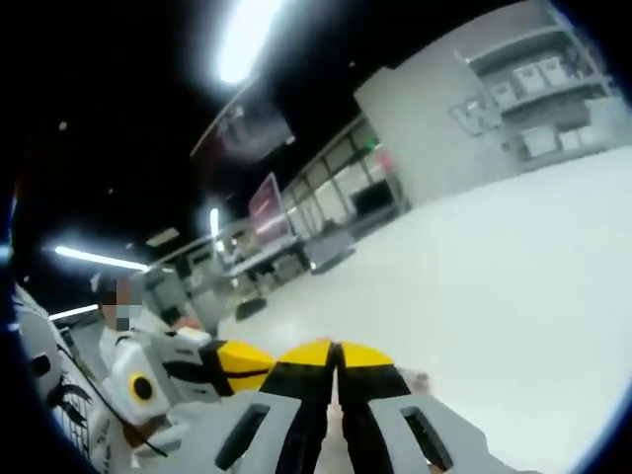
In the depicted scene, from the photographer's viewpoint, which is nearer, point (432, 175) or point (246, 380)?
point (246, 380)

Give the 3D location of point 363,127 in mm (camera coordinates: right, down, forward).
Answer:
(639, -2241, 3488)

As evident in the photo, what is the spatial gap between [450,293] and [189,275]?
3820mm

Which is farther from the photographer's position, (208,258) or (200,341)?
(208,258)

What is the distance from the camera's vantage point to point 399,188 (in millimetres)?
2712

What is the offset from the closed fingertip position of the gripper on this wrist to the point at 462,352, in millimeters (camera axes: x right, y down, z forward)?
(97, 31, 3)

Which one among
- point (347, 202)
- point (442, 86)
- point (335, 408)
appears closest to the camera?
point (335, 408)

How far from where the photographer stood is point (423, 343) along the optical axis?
0.555ft

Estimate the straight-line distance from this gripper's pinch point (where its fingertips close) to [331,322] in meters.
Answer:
0.18

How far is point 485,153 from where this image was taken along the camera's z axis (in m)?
1.81

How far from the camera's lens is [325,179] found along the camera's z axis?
4.64m

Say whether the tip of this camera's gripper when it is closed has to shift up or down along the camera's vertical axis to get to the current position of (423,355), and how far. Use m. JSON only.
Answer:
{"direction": "down", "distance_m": 0.041}

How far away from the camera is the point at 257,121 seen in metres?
0.62

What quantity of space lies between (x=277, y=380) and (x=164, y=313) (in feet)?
20.28

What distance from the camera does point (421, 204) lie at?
8.491ft

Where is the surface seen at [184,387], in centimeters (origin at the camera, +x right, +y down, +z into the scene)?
(-14.2, 13.8, 13.1)

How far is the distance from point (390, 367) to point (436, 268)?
27.3cm

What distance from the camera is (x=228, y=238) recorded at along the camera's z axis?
17.169 ft

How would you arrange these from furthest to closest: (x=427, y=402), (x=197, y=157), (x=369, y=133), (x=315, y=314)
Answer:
(x=369, y=133), (x=197, y=157), (x=315, y=314), (x=427, y=402)

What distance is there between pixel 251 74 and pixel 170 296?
5367mm

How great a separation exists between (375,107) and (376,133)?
0.42 m

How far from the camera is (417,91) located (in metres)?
2.01

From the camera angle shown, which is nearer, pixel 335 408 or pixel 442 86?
pixel 335 408

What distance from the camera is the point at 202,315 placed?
3023mm

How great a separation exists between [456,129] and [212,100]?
9.570ft

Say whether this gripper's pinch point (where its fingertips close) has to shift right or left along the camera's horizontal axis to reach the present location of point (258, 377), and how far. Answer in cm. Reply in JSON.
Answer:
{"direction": "left", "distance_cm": 7.0}

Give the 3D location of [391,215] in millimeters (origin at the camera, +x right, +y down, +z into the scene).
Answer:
(828, -409, 2727)
